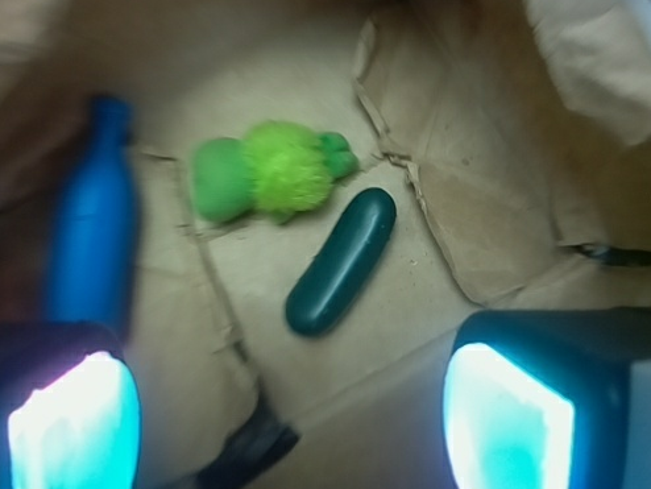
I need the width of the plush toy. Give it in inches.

1.7in

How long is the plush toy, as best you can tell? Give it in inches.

2.9in

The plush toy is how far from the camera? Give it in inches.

7.2in

